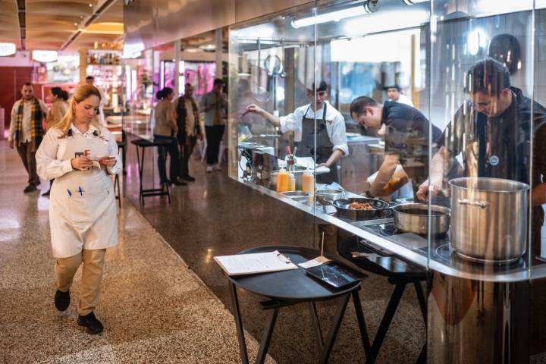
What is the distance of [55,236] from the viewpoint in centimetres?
370

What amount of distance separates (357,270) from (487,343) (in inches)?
25.4

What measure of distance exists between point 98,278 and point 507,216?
2670mm

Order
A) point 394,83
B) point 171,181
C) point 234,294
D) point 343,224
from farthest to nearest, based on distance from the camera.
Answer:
point 171,181, point 394,83, point 343,224, point 234,294

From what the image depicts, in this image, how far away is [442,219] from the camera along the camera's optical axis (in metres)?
2.25

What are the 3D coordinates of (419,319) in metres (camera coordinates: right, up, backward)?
(0.58, -0.54, -2.33)

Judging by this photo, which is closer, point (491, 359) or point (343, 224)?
point (491, 359)

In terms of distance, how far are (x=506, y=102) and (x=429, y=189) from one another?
1.34 ft

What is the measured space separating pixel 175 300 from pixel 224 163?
1.08m

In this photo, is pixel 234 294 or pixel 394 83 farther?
pixel 394 83

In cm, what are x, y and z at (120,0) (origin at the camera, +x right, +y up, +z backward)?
(-242, 289, -941)

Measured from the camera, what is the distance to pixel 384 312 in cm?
250

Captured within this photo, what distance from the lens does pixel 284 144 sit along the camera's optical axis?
3680mm

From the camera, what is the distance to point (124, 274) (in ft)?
16.5

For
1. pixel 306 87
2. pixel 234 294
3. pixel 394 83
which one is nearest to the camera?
pixel 234 294

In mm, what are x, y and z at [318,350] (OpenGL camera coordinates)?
(213, -798, -2799)

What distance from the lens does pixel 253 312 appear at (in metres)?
3.71

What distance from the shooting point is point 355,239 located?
2688 mm

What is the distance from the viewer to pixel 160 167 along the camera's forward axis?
6.21 metres

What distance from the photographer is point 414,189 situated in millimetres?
2900

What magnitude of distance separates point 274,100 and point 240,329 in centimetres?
175

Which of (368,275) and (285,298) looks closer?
(285,298)

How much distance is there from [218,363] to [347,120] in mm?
1681
